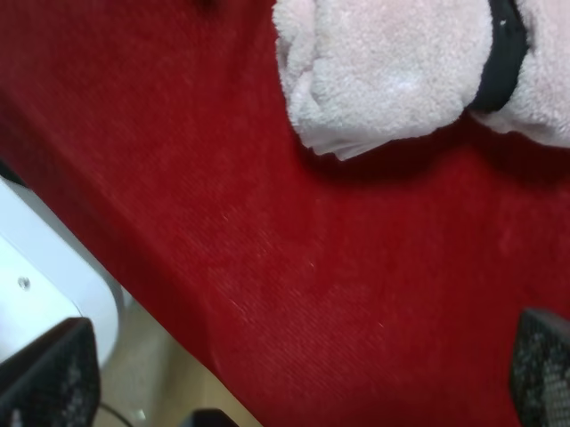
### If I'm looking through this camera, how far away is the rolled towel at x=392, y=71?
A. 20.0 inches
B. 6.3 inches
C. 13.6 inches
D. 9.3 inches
D

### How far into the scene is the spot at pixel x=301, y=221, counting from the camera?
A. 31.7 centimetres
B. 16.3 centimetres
A

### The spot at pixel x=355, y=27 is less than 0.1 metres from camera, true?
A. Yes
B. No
B

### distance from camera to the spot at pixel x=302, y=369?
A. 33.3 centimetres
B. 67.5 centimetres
A

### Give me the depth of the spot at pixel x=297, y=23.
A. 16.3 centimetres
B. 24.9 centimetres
B

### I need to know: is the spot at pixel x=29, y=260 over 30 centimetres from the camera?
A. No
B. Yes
B

